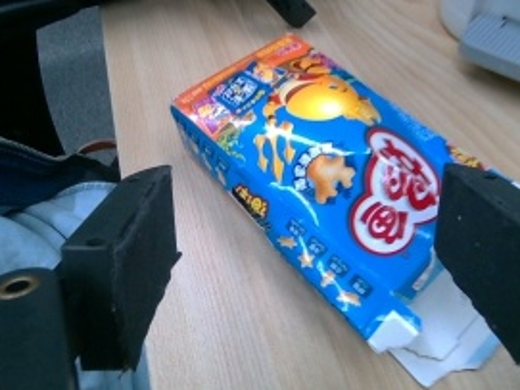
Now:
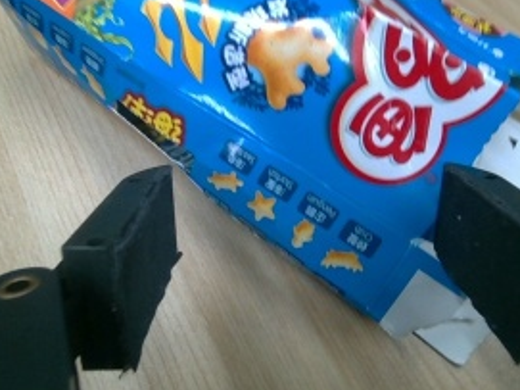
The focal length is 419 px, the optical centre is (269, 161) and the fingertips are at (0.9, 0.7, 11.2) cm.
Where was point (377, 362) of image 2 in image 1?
[368, 373]
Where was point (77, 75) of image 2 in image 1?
[212, 170]
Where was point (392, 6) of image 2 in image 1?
[402, 148]
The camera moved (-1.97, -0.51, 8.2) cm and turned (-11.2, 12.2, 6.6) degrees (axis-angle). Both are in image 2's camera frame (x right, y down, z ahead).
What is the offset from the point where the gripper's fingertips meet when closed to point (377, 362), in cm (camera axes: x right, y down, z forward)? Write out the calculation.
In image 1: (368, 373)
Lens distortion: small
Without the rotation = (368, 373) rotated by (11.2, -12.2, -6.6) degrees = (290, 267)
Shift in y = 267 − 362 = -95 px
Pixels from centre = 267 − 161 = 106 px
Depth = (focal length × move down − pixels from centre × move ahead) / shift = (419 × (-0.51) − 106 × 8.2) / (-95) = (-213.69 − 869.2) / (-95) = -1082.89 / (-95) = 11.4 cm
Right of the camera = (x − centre x) × depth / focal length = (377 − 269) × 11.4 / 419 = 2.9 cm
Down from the camera = (y − centre y) × depth / focal length = (362 − 161) × 11.4 / 419 = 5.5 cm
From the fingertips = (right, down, depth) − fingertips = (2.9, 5.5, 11.4) − (0.9, 0.7, 11.2) = (2.0, 4.8, 0.2) cm
Between the fingers? no
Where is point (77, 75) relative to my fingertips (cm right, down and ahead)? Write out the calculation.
In image 1: (212, 170)
Lens distortion: small
Without the rotation = (212, 170) rotated by (11.2, -12.2, -6.6) degrees = (112, 98)
Shift in x = 112 − 77 = 35 px
Pixels from centre = 112 − 269 = -157 px
Depth = (focal length × move right − pixels from centre × move ahead) / shift = (419 × (-1.97) − (-157) × 8.2) / 35 = (-825.43 − (-1287.4)) / 35 = 461.97 / 35 = 13.2 cm
Right of the camera = (x − centre x) × depth / focal length = (77 − 269) × 13.2 / 419 = -6.0 cm
Down from the camera = (y − centre y) × depth / focal length = (75 − 161) × 13.2 / 419 = -2.7 cm
From the fingertips = (right, down, depth) − fingertips = (-6.0, -2.7, 13.2) − (0.9, 0.7, 11.2) = (-6.9, -3.4, 2.0) cm
Between the fingers? no
